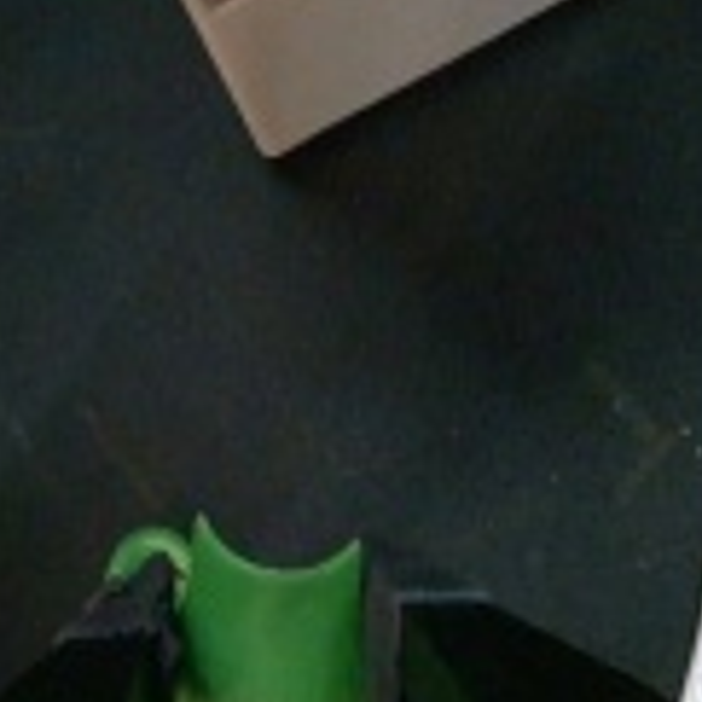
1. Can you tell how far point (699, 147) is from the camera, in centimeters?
roughly 18.5 cm
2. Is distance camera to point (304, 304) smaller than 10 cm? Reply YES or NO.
NO
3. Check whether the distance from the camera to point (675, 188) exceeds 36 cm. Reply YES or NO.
NO
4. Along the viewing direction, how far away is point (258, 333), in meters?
roughly 0.192 m
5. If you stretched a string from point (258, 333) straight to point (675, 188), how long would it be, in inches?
roughly 3.3 in
